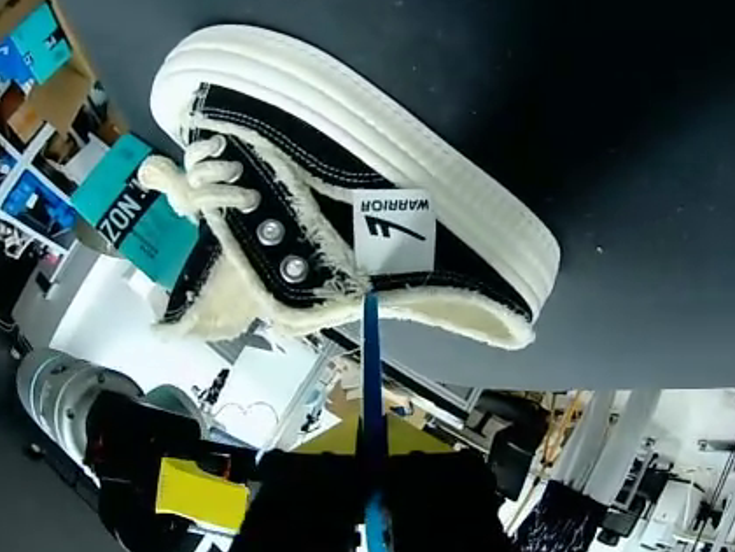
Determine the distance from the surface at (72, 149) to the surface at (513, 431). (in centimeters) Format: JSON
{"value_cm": 379.4}

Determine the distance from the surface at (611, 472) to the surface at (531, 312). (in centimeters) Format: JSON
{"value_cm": 167.7}

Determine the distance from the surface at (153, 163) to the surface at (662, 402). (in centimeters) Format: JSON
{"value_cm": 252.7}

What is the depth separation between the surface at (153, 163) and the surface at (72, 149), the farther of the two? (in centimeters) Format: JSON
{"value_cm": 189.6}

